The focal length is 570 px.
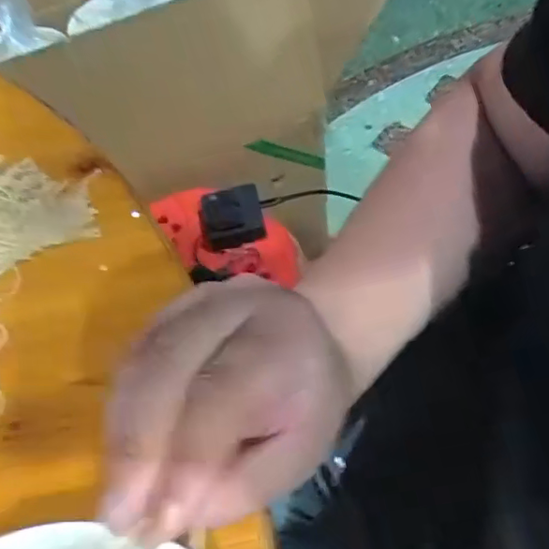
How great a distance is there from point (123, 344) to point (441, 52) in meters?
1.44

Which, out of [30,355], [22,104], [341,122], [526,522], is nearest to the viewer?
[526,522]

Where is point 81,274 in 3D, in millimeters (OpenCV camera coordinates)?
(-145, 0, 425)

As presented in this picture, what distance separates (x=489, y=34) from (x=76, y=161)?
1.53 m

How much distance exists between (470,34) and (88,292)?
1548 millimetres

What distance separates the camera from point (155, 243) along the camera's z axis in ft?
1.43

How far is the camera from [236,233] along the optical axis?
72.6cm

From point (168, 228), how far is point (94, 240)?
0.33 metres

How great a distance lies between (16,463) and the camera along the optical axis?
0.36 meters

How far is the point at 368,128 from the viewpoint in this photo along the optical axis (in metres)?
1.43

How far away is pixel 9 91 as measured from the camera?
0.52m

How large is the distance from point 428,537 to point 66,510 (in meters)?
0.22

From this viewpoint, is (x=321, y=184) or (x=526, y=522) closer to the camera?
(x=526, y=522)

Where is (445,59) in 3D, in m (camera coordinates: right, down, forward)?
(0.464, -0.584, 1.539)

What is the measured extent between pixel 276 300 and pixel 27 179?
1.056 ft

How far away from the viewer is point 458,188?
34.3 centimetres

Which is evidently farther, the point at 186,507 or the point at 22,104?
the point at 22,104

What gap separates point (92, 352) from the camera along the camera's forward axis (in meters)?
0.40

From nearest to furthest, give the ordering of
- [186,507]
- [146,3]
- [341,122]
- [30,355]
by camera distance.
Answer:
[186,507] < [30,355] < [146,3] < [341,122]

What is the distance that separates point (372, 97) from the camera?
1486mm

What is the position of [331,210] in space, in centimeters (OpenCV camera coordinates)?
(10.1, -11.4, 101.1)

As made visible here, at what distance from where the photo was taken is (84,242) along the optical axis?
438 mm

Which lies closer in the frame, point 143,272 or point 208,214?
point 143,272
